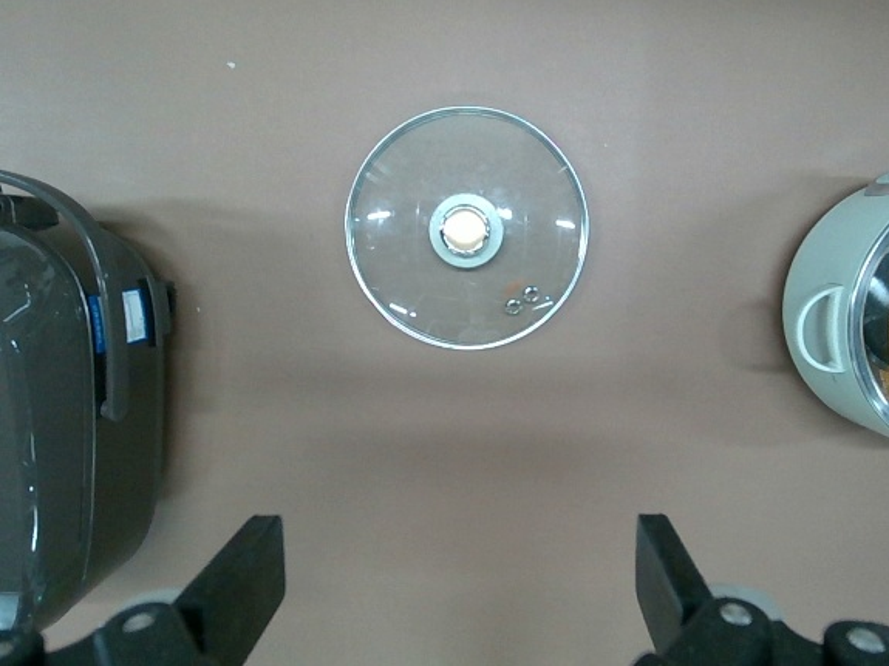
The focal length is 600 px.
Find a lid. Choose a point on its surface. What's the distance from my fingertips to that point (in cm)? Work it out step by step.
Where the fingertips would meet: pixel (461, 528), depth ~ 16.4 cm
Lid: pixel (466, 226), depth ~ 55.5 cm
Forward = object depth - fingertip depth = 55.5 - 16.4 = 39.1 cm
Right of the fingertips ~ -2.1 cm
Down from the fingertips ~ -13.2 cm
Total distance = sqrt(forward**2 + right**2 + down**2) = sqrt(39.1**2 + (-2.1)**2 + (-13.2)**2) = 41.3 cm
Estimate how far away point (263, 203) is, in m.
0.597
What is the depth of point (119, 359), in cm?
48.0
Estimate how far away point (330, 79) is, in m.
0.586
